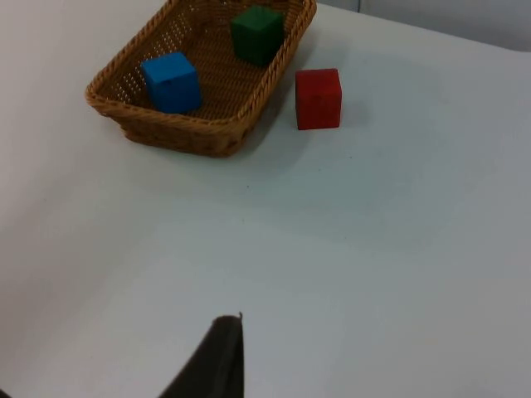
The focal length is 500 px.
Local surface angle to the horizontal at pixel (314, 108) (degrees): 89
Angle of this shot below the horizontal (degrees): 48
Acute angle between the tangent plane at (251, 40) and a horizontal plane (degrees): 89
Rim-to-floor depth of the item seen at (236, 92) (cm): 5.6
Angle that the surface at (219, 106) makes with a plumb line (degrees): 89
